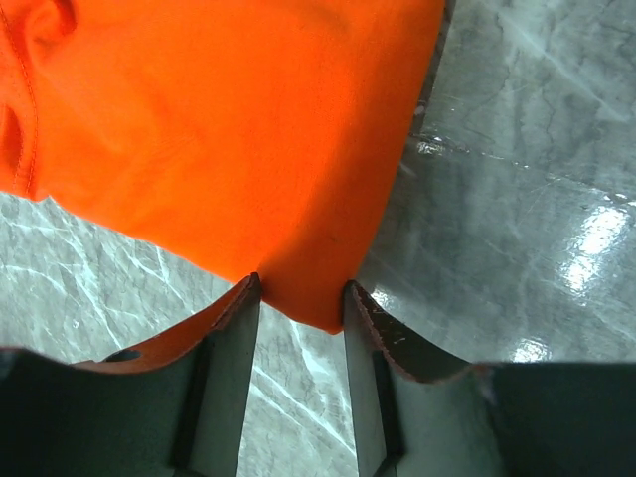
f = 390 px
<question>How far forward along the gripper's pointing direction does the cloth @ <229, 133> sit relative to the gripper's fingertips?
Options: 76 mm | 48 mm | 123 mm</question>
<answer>48 mm</answer>
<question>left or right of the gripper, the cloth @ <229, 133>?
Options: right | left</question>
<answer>left</answer>
